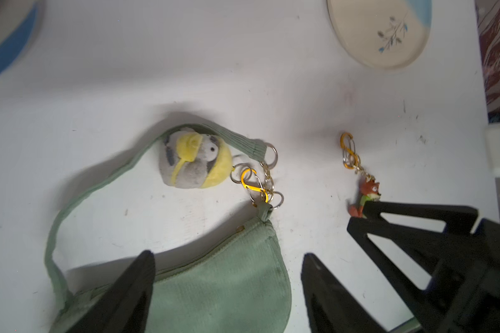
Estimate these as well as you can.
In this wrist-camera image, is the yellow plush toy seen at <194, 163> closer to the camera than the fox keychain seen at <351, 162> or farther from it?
Closer
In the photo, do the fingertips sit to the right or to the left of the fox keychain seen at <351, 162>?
Left
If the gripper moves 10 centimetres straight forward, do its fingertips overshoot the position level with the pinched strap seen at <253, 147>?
Nope
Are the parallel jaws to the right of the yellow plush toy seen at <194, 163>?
Yep
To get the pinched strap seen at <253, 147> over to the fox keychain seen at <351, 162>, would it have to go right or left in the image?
Right
